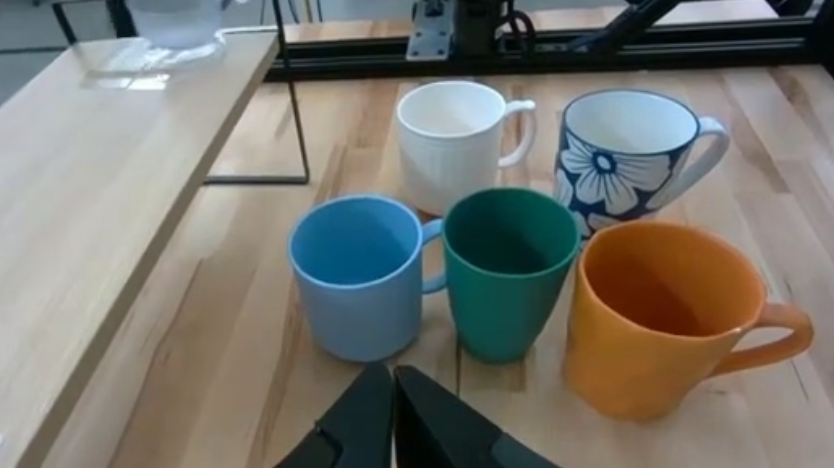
Question: If this photo were rotated a full 360 degrees, would the white mug at pixel (452, 114) end up to the right or left of the flowered grey-white mug at pixel (632, 130)?
Answer: Left

Question: If the light blue cup at pixel (358, 240) slid into the flowered grey-white mug at pixel (632, 130), which way would the flowered grey-white mug at pixel (632, 130) get knocked from the camera's view, left or right?
Answer: Right

Question: Printing this photo line by line beginning at the top, would the flowered grey-white mug at pixel (632, 130) start printing later than the light blue cup at pixel (358, 240)?
Answer: No

Question: If the camera image is displayed rotated a half-turn, which side, left or right, would the dark green cup at pixel (509, 227) be on relative to the light blue cup at pixel (358, 240)?
Answer: Left

